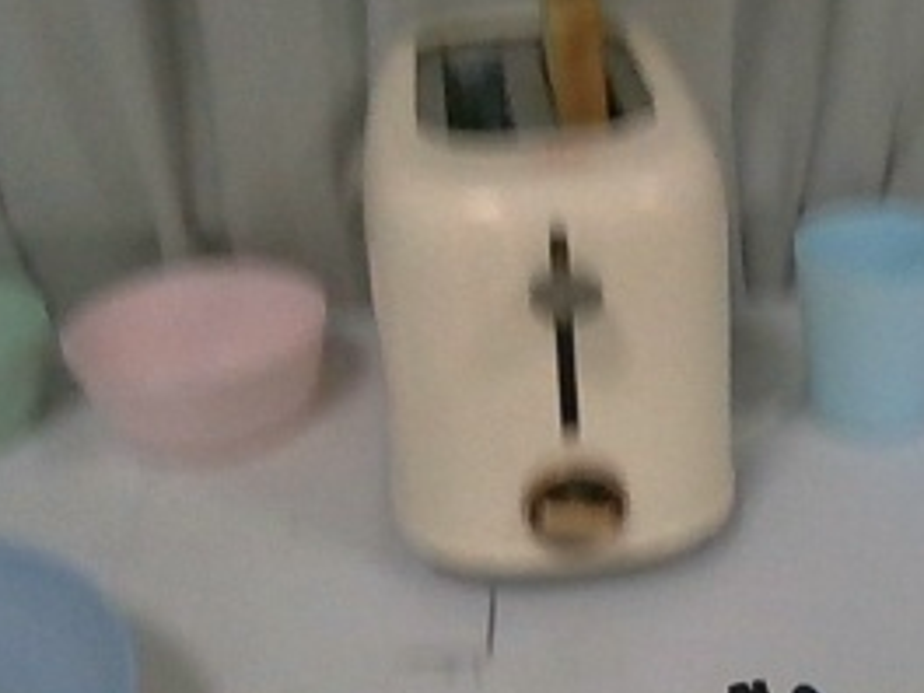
Edge to edge, how wide is the toaster located at (544, 257)?
around 123 millimeters
What's the camera's distance to the toaster located at (544, 257)?
around 452 millimeters
